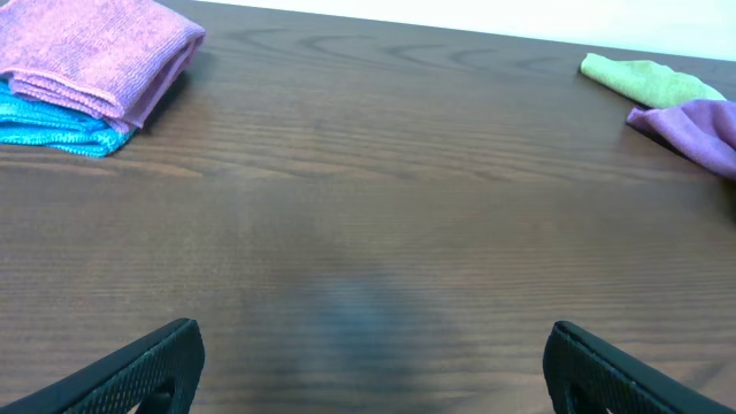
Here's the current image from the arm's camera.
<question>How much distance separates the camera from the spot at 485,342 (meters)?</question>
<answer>Approximately 0.239 meters.</answer>
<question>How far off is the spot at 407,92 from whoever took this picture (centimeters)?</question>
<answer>It's 43.7 centimeters away.</answer>
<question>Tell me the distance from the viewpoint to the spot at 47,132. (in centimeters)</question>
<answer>About 28.4 centimeters.</answer>
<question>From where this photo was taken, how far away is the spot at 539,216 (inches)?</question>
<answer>Depth: 12.9 inches.</answer>
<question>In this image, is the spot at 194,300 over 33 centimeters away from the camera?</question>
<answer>No.</answer>
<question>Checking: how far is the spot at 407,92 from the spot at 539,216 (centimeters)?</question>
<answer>20.8 centimeters</answer>
